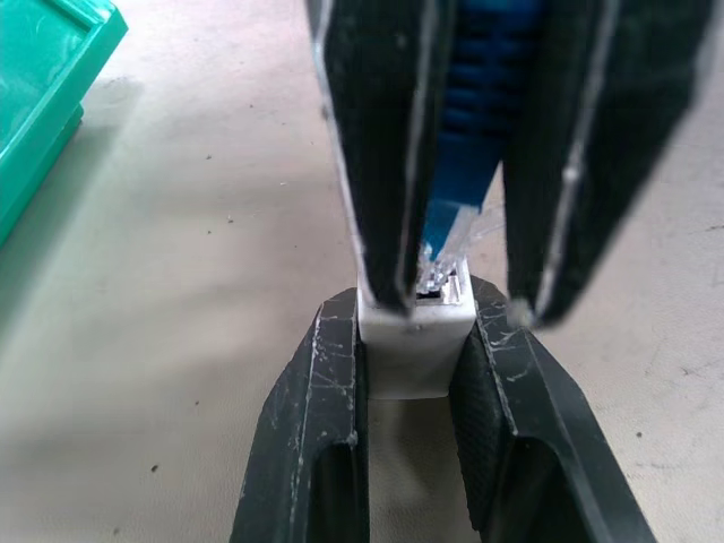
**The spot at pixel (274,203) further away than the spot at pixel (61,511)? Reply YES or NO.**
YES

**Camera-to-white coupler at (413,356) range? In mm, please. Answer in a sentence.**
It's about 74 mm away.

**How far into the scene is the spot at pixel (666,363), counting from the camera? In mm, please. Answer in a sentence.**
It's 91 mm away.

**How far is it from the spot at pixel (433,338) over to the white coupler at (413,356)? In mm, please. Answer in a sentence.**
It comes to 6 mm.

